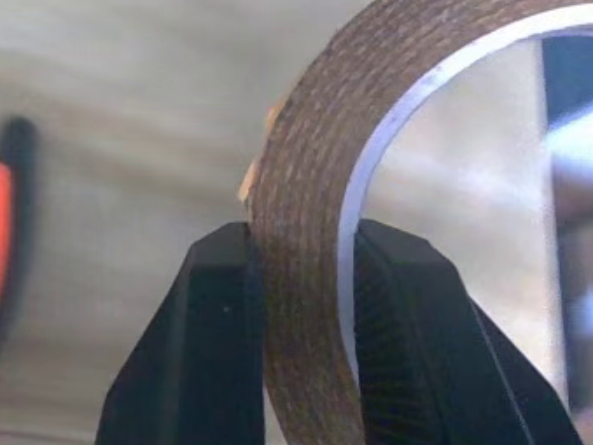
The spot at 326,442 and the spot at 77,127: distance, in inches? A rough figure will do. Just the number.
6
The spot at 313,349 and the spot at 471,402: which one is nearer to the camera?
spot at 471,402
Is it the case that the spot at 326,442 lies farther from the camera than the spot at 77,127? (yes/no)
No
